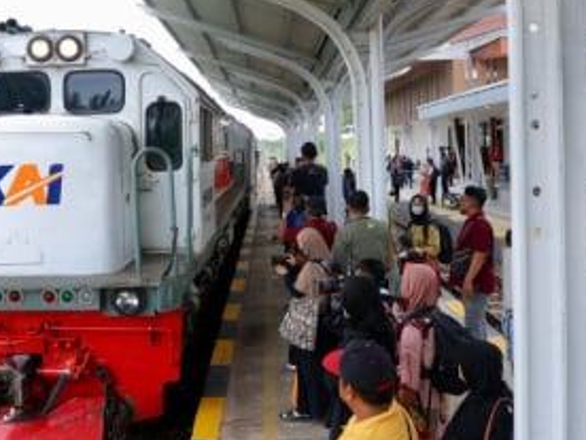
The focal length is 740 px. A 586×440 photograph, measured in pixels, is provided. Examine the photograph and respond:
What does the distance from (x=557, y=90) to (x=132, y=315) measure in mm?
3080

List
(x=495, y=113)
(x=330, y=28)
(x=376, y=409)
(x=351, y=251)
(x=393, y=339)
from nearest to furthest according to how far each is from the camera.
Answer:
(x=376, y=409)
(x=393, y=339)
(x=351, y=251)
(x=330, y=28)
(x=495, y=113)

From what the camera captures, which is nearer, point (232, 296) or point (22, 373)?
point (22, 373)

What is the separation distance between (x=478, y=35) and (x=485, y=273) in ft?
71.2

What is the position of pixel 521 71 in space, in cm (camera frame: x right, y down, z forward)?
(94, -62, 306)

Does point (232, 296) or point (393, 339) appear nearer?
point (393, 339)

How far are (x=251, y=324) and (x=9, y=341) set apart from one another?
4.06 metres

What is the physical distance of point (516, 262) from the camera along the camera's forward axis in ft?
10.3

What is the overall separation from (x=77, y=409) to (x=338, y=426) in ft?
5.82

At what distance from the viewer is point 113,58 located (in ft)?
19.7

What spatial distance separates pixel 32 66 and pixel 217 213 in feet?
9.17

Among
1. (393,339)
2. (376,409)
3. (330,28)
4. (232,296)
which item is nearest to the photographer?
(376,409)

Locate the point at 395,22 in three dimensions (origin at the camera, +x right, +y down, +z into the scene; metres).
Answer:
(1.31, -2.53, 9.38)

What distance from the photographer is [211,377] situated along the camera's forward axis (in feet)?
21.7

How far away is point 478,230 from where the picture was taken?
6.46m

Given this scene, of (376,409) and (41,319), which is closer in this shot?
(376,409)

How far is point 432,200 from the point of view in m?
23.2

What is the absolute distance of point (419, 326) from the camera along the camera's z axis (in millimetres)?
3744

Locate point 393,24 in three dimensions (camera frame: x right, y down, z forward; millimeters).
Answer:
(1285, -2506, 9397)

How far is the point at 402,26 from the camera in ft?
34.8

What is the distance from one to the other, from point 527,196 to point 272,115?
3021 cm

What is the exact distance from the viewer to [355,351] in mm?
2577

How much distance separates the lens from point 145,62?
609cm
